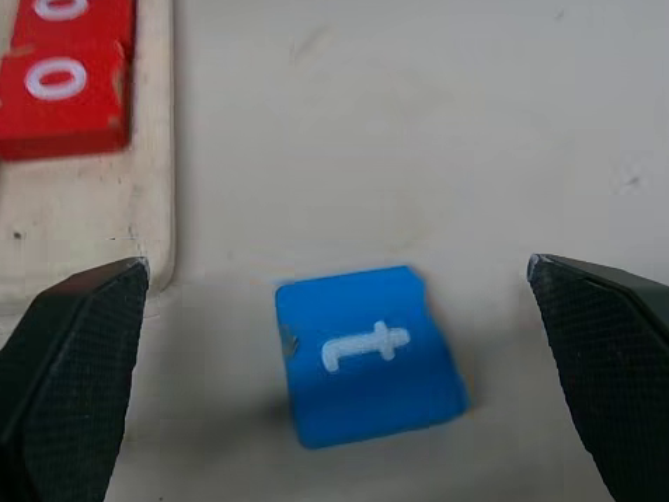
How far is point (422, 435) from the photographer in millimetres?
103

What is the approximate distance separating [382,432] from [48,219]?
81 millimetres

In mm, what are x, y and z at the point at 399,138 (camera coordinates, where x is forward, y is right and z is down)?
(139, 16, -28)

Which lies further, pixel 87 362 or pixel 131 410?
pixel 131 410

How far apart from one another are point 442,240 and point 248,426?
57 mm

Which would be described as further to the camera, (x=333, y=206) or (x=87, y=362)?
(x=333, y=206)

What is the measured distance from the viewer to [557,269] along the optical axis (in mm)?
97

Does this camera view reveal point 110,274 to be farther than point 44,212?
No

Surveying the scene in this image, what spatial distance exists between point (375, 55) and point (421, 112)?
24 millimetres

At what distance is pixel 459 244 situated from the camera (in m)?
0.124

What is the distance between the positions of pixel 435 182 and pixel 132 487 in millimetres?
89

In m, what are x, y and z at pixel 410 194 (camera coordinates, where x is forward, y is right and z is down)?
(0.130, 0.017, -0.013)

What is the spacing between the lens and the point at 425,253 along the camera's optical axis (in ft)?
0.402

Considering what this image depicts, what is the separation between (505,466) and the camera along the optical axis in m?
0.101

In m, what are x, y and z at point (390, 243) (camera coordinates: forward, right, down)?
(0.123, 0.012, -0.002)

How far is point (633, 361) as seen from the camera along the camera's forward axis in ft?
0.251

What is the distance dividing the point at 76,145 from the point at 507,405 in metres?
0.105

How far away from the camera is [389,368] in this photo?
0.103 metres

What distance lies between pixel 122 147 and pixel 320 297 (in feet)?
0.194

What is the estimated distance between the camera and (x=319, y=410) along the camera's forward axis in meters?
0.100

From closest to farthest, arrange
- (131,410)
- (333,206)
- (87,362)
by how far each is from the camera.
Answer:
1. (87,362)
2. (131,410)
3. (333,206)

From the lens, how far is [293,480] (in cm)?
9.8

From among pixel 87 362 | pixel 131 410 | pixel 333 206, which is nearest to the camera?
pixel 87 362
